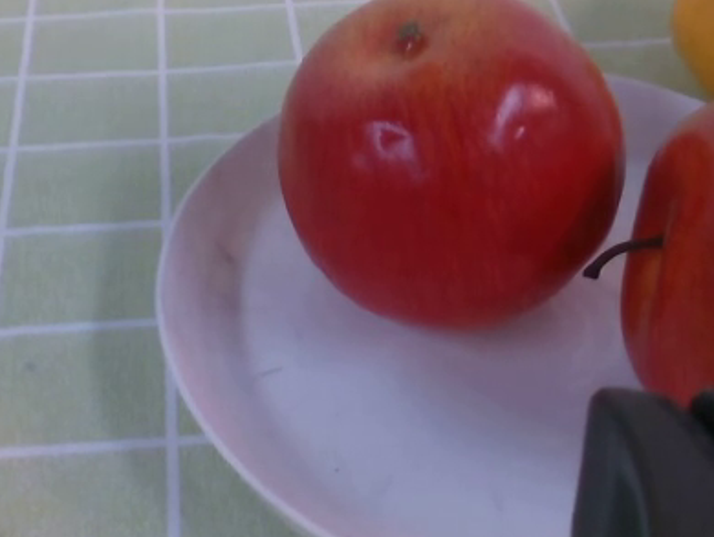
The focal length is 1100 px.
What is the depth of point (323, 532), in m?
0.221
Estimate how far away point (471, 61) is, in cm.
23.1
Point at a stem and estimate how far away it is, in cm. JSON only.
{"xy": [612, 252], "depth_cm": 24.8}
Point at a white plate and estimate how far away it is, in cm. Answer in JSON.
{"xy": [421, 451], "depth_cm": 25.4}
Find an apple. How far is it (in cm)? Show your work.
Pixel: (449, 145)
Endpoints: (308, 53), (585, 261)
Apparent span = sqrt((585 - 308)^2 + (261 - 53)^2) = 346 px
Real span: about 7.8 cm
Distance = focal length * real span / apparent span = 1100 * 7.8 / 346 = 24.8 cm
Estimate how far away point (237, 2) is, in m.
0.413
